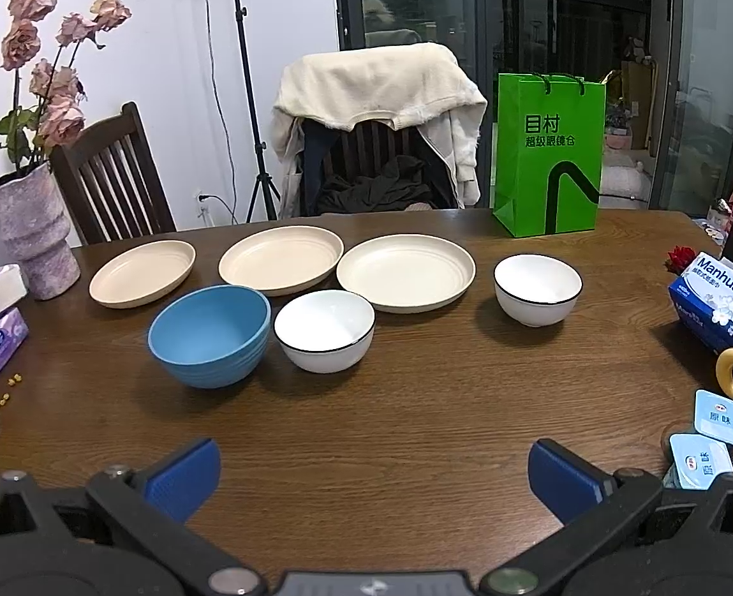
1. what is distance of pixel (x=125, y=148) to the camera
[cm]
about 118.7 cm
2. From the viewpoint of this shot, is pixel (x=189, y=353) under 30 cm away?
nope
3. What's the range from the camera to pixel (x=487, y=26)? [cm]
about 185.7 cm
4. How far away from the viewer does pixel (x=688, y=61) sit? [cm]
about 182.4 cm
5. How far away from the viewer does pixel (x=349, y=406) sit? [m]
about 0.503 m
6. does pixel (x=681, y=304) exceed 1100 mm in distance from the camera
nope
